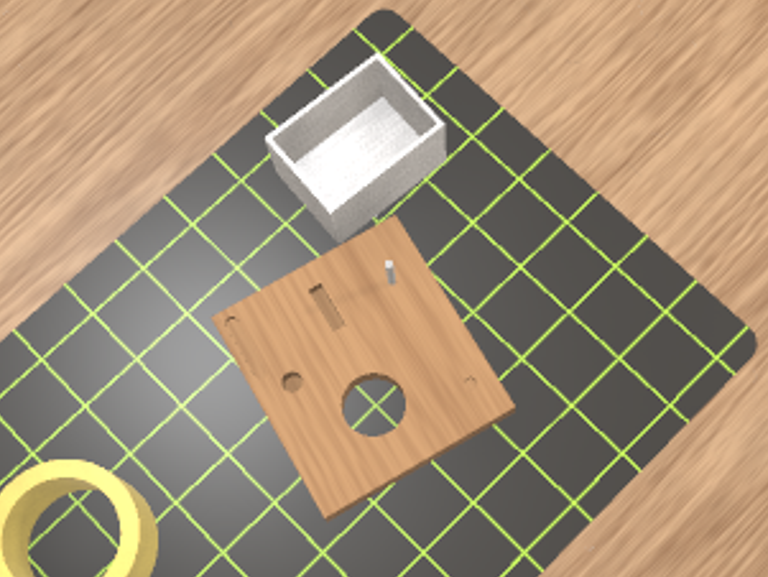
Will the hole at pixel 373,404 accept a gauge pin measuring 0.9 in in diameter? yes
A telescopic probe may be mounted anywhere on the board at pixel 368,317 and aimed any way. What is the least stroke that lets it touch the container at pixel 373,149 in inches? 0.3 in
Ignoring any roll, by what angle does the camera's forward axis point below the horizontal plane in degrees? 71°
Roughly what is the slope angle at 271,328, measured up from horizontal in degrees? 0°
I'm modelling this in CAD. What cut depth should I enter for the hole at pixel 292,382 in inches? 0.5 in
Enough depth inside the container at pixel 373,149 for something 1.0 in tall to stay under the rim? yes
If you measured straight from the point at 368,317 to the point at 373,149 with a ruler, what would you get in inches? 5.2 in
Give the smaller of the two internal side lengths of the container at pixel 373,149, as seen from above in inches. 2.6 in
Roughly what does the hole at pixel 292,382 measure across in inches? 0.6 in
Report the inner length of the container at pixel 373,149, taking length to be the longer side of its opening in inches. 3.6 in
